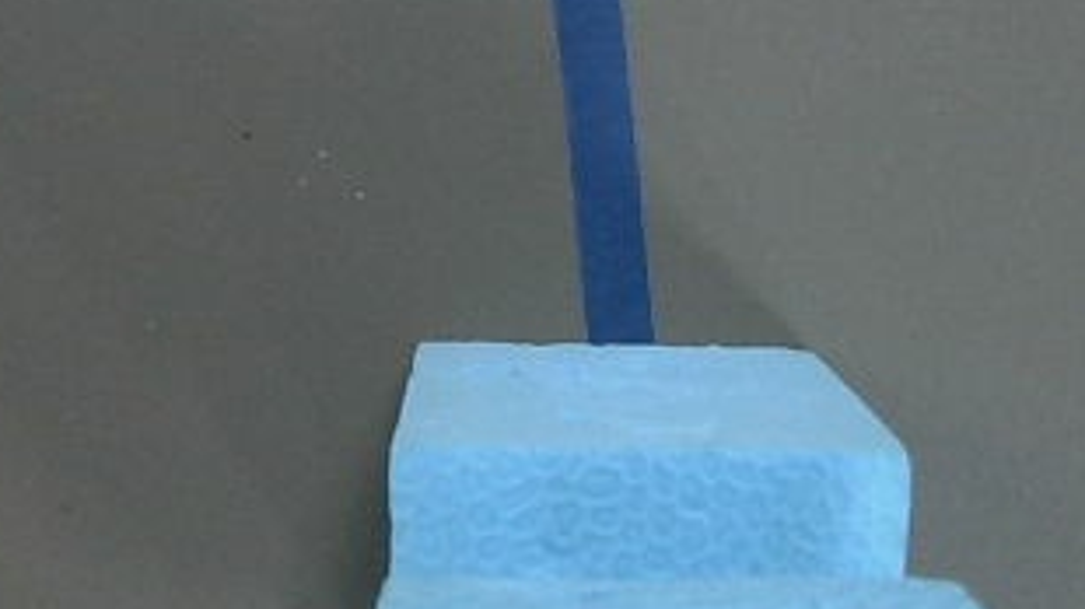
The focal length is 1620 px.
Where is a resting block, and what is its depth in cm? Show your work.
Position in the image: (544, 456)
Opposite edges: (393, 460), (904, 460)
Size in pixels = 904 - 393 = 511 px
True size ≈ 5.7 cm
Distance = focal length * true size / size in pixels = 1620 * 5.7 / 511 = 18.1 cm
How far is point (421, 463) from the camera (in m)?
0.18
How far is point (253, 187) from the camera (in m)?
0.24
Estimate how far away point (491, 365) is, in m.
0.22
